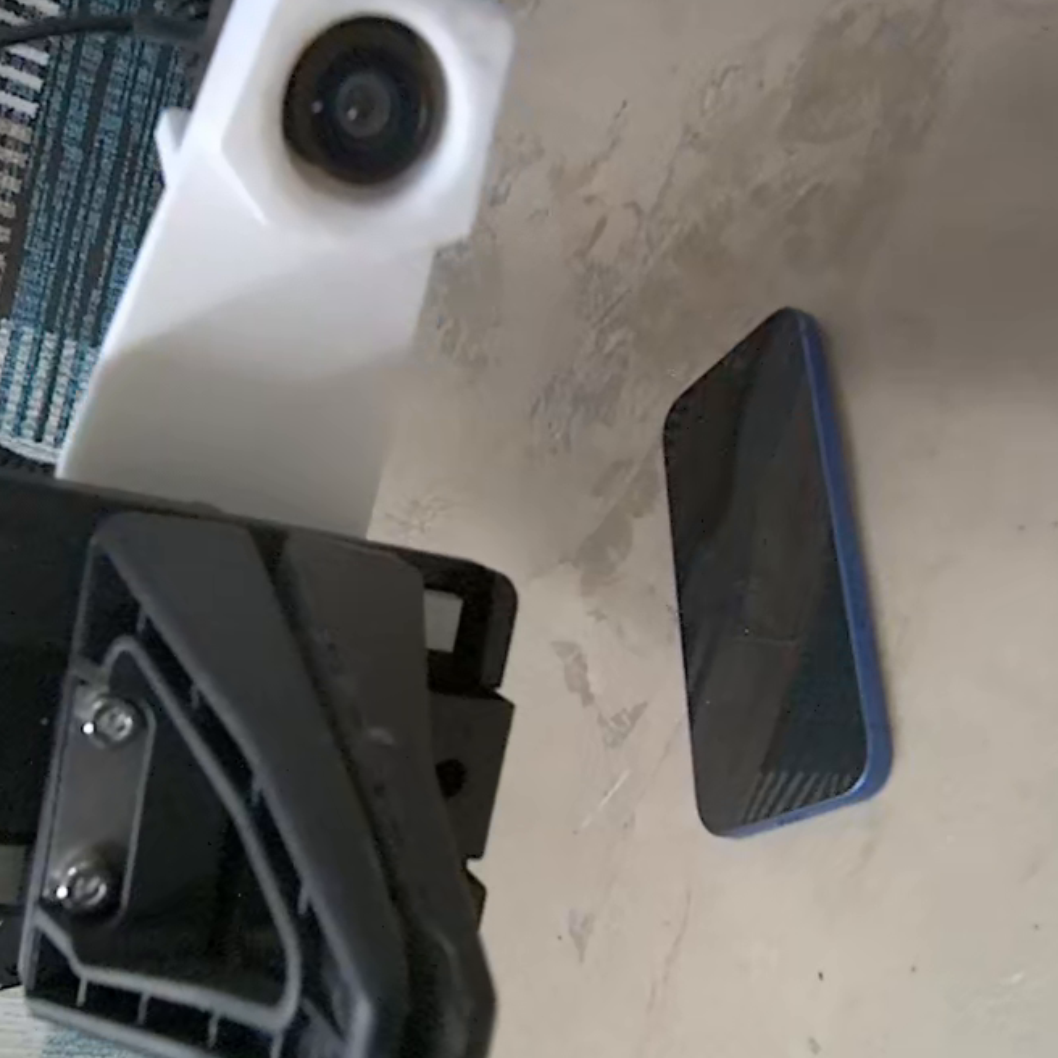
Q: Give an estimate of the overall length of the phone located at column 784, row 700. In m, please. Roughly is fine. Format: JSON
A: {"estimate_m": 0.15}
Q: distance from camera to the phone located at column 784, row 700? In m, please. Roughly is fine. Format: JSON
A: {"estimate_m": 0.32}
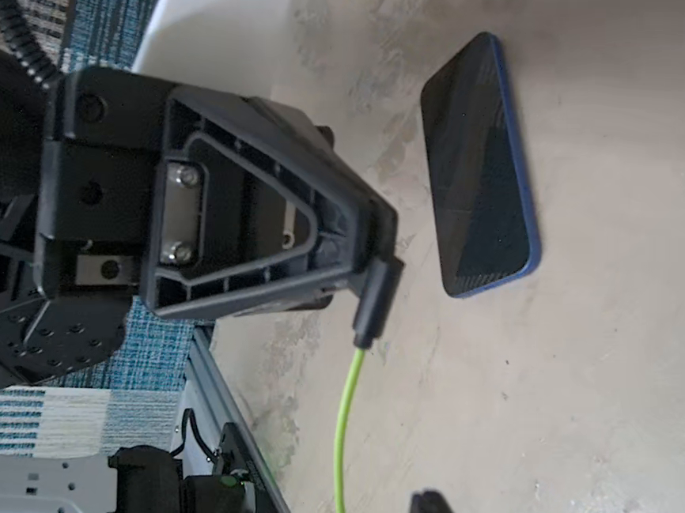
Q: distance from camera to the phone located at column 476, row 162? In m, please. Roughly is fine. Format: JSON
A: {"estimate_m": 0.33}
